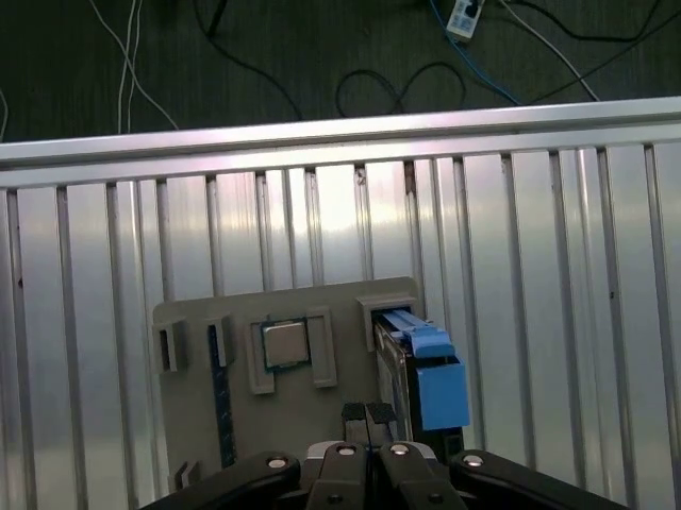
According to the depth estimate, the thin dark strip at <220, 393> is 30.8 centimeters from the camera.
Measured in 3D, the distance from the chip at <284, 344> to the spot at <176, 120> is 106.4 centimeters.
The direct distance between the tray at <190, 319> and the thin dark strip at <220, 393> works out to 6.2 centimeters.
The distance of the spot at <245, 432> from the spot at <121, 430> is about 10.0 centimeters.
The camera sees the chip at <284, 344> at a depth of 31.7 centimeters.
